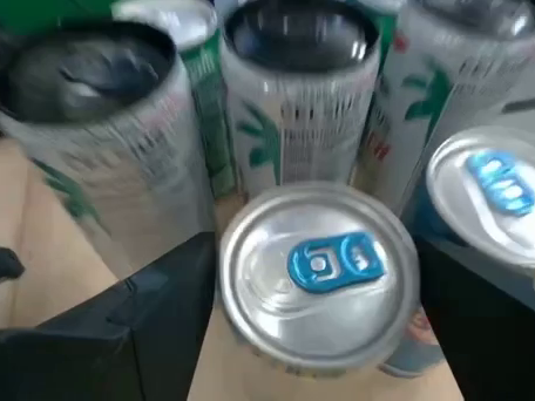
the blue-tabbed can at (318, 271) depth	91 mm
fingertip-to-blue-tabbed can at (318, 271) lateral offset	3 mm to the left
